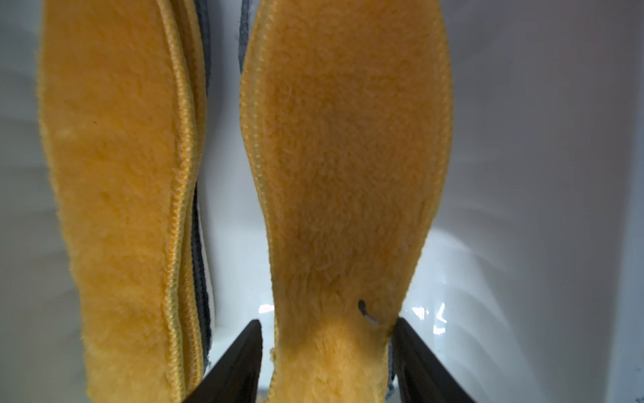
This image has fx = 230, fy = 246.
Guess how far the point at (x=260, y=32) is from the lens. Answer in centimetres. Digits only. 8.3
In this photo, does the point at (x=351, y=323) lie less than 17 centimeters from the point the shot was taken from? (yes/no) yes
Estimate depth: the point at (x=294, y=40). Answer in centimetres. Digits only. 8.2
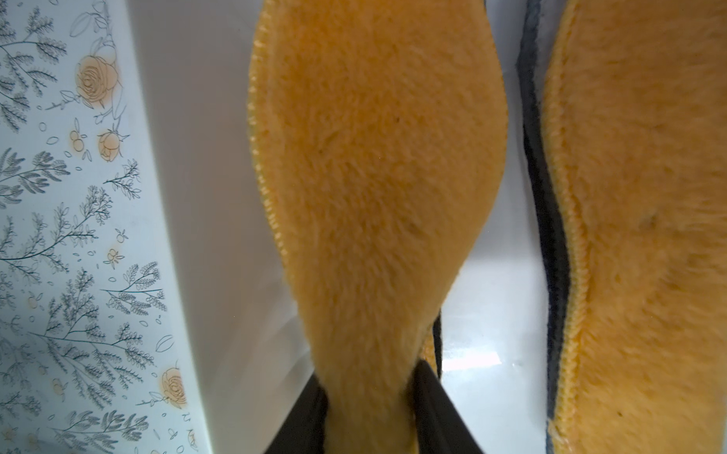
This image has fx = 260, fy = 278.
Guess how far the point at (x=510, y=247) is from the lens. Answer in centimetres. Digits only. 12.1
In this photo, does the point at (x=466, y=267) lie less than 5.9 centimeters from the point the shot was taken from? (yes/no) no
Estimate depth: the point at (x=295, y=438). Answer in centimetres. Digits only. 6.2
